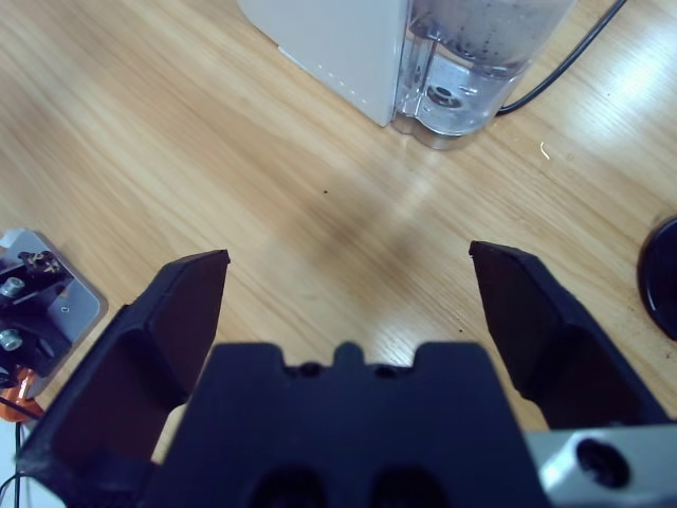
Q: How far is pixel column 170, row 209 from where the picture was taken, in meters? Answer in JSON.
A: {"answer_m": 0.277}
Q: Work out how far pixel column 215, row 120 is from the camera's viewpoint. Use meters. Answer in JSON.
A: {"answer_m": 0.284}
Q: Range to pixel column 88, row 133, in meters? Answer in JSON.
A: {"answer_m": 0.289}
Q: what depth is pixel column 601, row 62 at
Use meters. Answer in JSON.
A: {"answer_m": 0.268}
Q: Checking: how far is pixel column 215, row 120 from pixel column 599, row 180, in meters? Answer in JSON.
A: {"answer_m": 0.336}
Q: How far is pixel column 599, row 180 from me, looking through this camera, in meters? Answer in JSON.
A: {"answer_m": 0.259}
